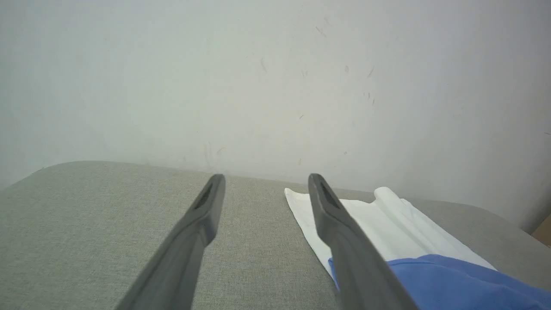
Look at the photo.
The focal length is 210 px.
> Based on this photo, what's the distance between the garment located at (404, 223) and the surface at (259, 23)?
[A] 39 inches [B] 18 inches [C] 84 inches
[B] 18 inches
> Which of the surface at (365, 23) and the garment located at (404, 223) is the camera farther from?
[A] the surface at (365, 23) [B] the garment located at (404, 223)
[A] the surface at (365, 23)
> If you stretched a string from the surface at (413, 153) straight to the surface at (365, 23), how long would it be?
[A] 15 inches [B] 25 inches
[A] 15 inches
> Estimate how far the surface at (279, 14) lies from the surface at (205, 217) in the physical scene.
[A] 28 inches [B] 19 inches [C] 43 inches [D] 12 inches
[B] 19 inches
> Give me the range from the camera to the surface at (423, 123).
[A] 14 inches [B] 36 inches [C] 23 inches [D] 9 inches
[C] 23 inches
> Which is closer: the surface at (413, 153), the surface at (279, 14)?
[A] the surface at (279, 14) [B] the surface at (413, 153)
[A] the surface at (279, 14)
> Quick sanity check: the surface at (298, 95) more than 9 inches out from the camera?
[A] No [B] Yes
[B] Yes
